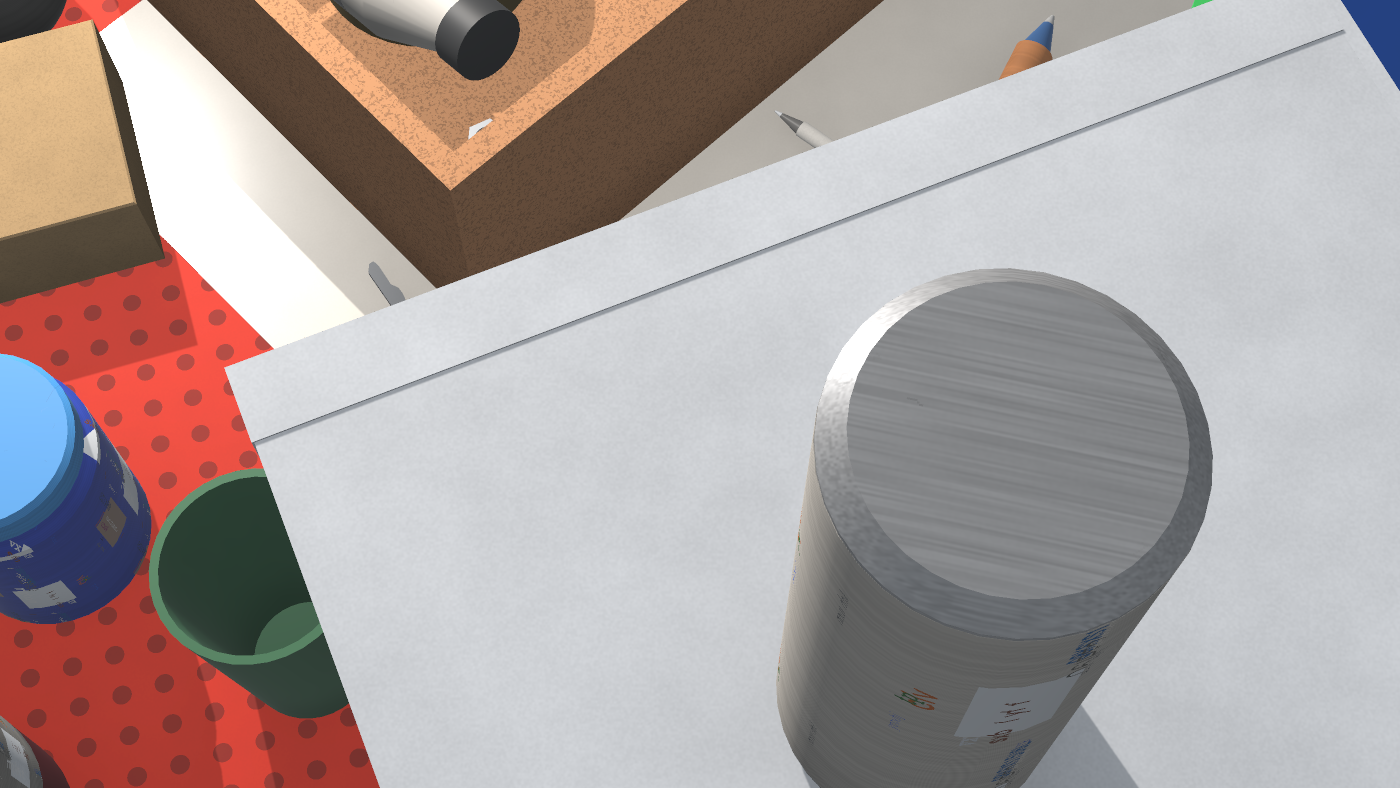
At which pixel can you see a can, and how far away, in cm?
(981,527), 26.1 cm

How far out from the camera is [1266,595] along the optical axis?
397 mm

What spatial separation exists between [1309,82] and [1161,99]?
3.3 centimetres

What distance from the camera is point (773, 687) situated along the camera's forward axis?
390 millimetres

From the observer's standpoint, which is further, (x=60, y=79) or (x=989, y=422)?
(x=60, y=79)

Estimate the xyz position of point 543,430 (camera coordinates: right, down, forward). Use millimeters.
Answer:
(-32, 7, 410)

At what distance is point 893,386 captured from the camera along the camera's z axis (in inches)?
10.57

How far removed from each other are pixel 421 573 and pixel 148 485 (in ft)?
1.388

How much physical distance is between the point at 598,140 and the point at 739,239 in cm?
34.8

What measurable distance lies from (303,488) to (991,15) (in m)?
0.545

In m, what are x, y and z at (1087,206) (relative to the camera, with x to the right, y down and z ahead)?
(0.082, -0.040, 0.431)

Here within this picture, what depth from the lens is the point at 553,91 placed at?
721mm

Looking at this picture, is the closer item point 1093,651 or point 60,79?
point 1093,651

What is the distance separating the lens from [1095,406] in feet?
0.877

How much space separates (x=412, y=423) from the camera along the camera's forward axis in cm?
41.1

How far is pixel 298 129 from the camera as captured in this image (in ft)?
2.693

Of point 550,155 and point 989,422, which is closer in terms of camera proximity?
point 989,422

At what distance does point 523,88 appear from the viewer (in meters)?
0.857
